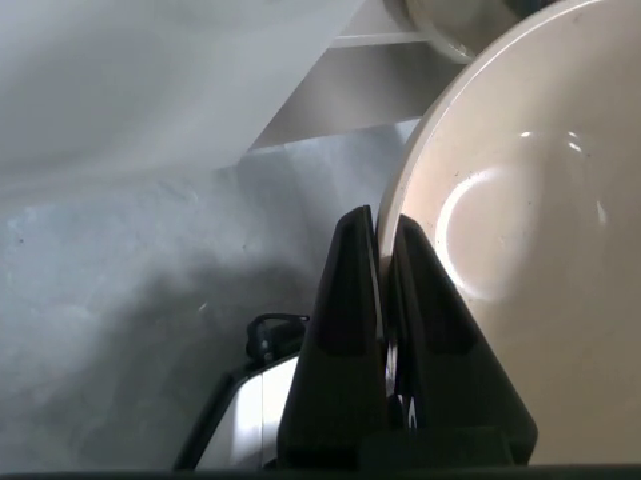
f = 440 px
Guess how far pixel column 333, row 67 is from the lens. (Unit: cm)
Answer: About 64.8 centimeters
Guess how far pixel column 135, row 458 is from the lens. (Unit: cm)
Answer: About 65.2 centimeters
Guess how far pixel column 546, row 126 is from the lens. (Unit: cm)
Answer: About 13.9 centimeters
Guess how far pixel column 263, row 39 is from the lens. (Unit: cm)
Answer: About 27.4 centimeters
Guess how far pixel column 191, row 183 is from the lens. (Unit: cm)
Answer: About 68.6 centimeters
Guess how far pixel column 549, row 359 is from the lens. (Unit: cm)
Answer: About 15.2 centimeters
